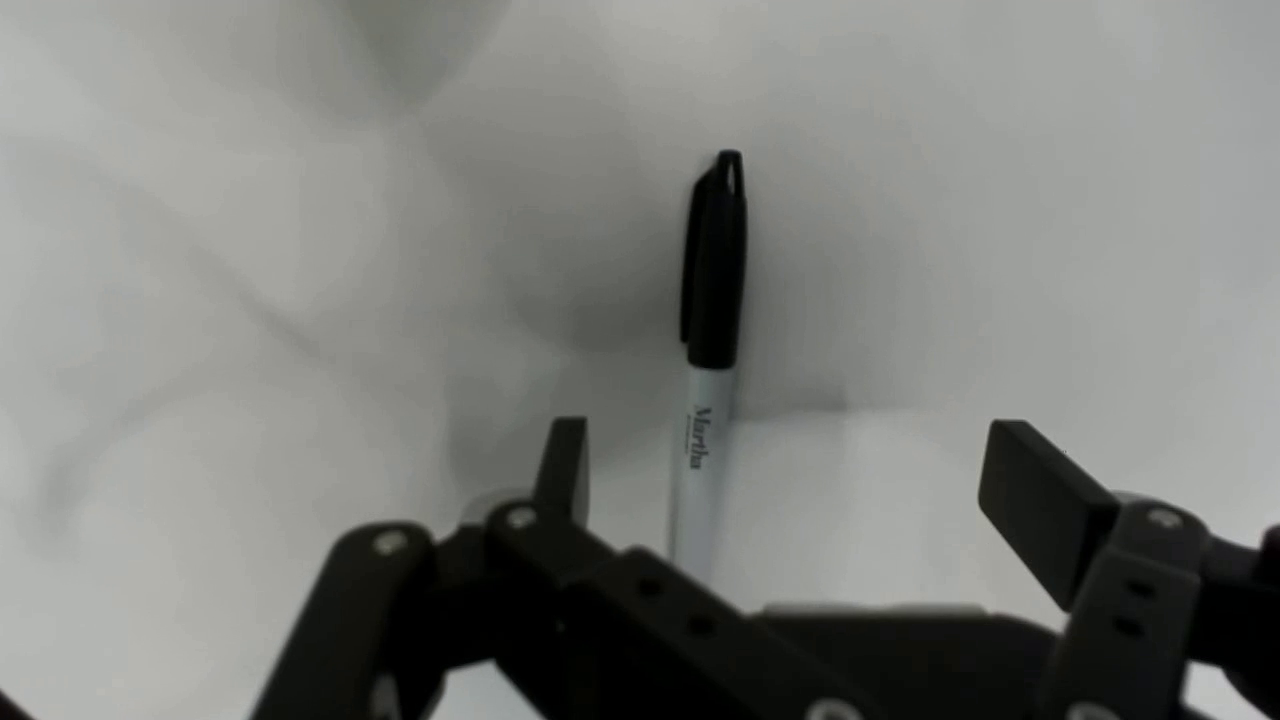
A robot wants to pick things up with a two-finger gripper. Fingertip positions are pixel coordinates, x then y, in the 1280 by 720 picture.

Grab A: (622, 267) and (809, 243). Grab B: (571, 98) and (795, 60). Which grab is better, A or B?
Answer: A

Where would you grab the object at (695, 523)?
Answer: [[644, 356], [775, 360]]

